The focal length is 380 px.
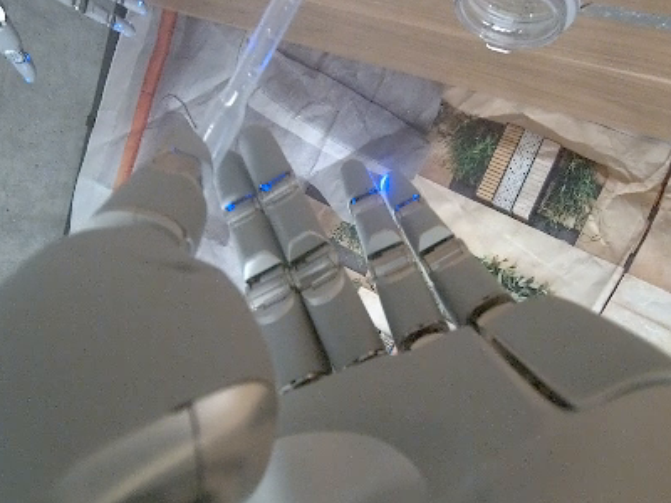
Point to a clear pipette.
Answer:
(262, 46)

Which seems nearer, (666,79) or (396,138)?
(666,79)

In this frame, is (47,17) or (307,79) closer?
(307,79)

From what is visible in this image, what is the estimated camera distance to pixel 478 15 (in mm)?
242

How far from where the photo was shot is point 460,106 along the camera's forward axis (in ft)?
2.04

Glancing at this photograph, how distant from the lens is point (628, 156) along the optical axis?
1.758ft

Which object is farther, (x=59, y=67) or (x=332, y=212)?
(x=59, y=67)

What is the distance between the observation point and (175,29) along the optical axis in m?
0.85

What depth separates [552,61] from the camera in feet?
1.43

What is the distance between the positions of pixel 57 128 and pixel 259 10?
22.77 inches

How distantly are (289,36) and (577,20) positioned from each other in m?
0.50

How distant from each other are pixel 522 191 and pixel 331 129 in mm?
359

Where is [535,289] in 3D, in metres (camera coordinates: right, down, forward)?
(0.316, 0.055, 0.570)

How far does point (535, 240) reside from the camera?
570mm

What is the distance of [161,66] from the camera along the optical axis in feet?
2.84

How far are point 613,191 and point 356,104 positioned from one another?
0.44m

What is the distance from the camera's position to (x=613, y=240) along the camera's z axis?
0.53 m

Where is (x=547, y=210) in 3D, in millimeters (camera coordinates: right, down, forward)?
(329, -58, 564)
